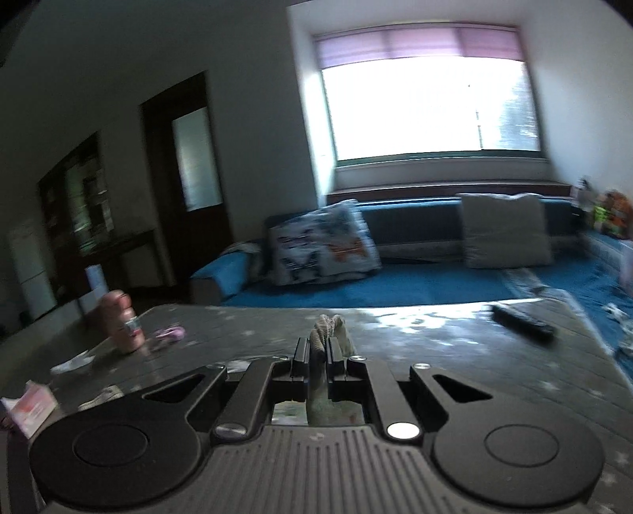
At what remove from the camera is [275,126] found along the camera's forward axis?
2005 millimetres

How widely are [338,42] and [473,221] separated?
2.12 m

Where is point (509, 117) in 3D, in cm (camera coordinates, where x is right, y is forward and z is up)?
(182.0, 204.4, 148.2)

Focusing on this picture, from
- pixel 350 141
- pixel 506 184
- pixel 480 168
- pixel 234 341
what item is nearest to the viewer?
pixel 234 341

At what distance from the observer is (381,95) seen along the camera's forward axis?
2348 millimetres

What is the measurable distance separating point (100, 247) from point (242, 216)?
1.66 meters

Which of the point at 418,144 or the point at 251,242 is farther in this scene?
the point at 418,144

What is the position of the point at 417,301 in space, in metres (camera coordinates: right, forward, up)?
(0.485, 1.370, -0.135)

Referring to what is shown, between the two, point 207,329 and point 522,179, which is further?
point 522,179

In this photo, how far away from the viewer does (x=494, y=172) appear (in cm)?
218.1

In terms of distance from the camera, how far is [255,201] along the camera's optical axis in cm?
225.8

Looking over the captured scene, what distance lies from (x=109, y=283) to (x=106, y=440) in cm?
372.6

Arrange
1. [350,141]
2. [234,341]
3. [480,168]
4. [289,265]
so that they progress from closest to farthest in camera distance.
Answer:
[234,341], [289,265], [480,168], [350,141]

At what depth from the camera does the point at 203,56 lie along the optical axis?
189.3 cm

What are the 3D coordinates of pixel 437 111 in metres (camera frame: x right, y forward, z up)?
(1.116, 2.261, 1.508)

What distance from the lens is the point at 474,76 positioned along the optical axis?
1992 mm

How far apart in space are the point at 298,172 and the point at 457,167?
140.9cm

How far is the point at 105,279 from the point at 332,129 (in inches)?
121.31

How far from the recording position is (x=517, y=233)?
1509 mm

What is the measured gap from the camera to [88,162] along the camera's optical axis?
270.4 cm

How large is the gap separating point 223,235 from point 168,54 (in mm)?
1956

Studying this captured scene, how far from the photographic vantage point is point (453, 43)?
187.1cm

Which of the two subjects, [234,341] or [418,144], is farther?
[418,144]
